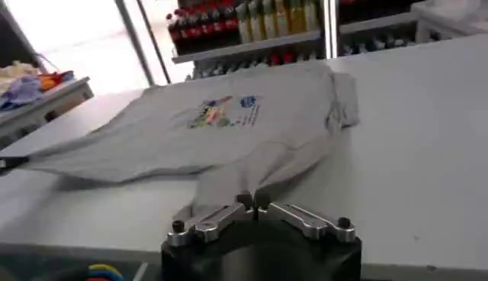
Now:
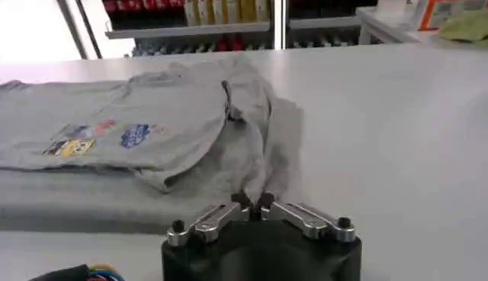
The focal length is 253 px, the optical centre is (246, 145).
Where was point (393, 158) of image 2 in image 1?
[466, 145]
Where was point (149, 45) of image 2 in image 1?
[207, 65]
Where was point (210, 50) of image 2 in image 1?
[263, 63]
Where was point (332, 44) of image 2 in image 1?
[386, 43]
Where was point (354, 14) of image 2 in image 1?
[408, 11]
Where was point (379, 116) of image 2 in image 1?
[448, 110]
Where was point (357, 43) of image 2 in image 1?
[413, 39]
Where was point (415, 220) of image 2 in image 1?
out of view
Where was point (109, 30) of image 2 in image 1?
[175, 55]
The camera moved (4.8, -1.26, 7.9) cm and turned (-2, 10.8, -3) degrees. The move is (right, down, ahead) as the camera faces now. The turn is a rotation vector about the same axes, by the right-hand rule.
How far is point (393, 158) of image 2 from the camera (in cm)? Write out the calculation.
Match in image 1: (466, 145)
Lens distortion: small
Without the rotation = (466, 145) rotated by (2, -10.8, 3) degrees = (393, 146)
Shift in y = 146 - 158 = -12 px
Pixels from centre = 146 - 145 = 1 px
Depth = (focal length * move down - pixels from centre * move ahead) / shift = (253 * (-1.26) - 1 * 7.9) / (-12) = (-318.78 - 7.9) / (-12) = -326.68 / (-12) = 27.2 cm
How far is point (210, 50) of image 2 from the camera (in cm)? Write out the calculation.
Match in image 1: (263, 63)
Lens distortion: small
Without the rotation = (263, 63) rotated by (2, -10.8, 3) degrees = (220, 53)
Shift in x = 220 - 210 = 10 px
Pixels from centre = 220 - 246 = -26 px
Depth = (focal length * move right - pixels from centre * move ahead) / shift = (253 * 4.8 - (-26) * 7.9) / 10 = (1214.4 - (-205.4)) / 10 = 1419.8 / 10 = 142.0 cm
